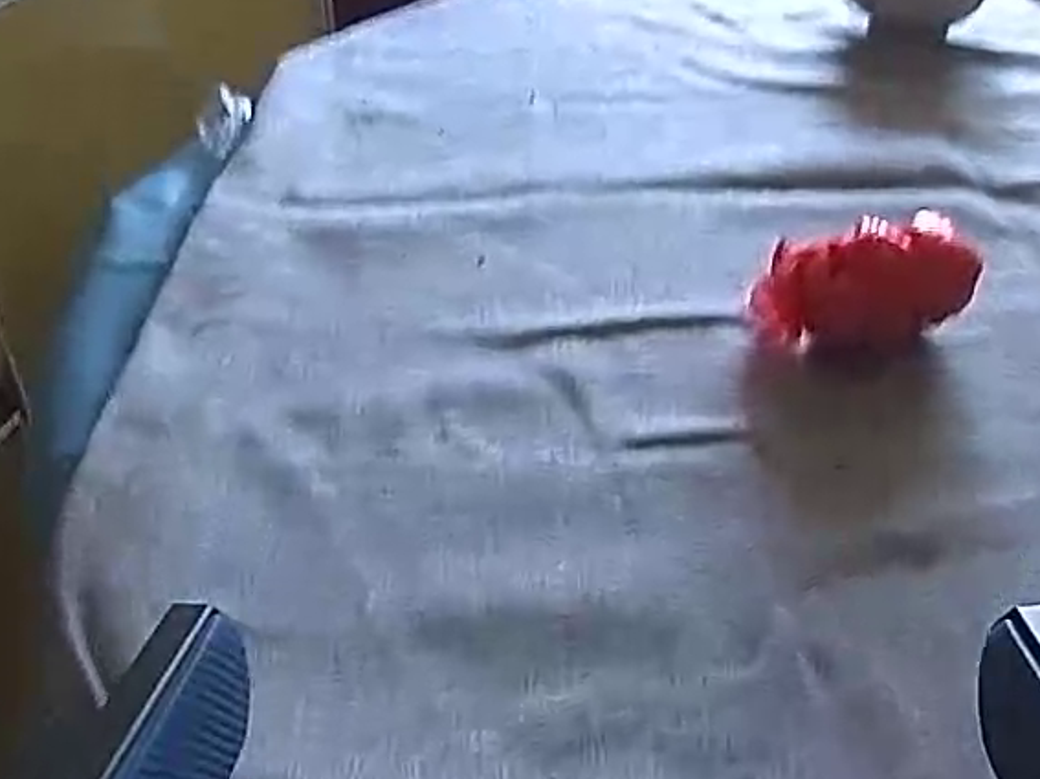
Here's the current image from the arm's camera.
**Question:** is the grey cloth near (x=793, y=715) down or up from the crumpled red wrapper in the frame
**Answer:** Down.

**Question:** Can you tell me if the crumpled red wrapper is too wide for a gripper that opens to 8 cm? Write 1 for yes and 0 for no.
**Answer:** 0

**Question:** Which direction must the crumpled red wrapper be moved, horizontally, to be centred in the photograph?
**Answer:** Left.

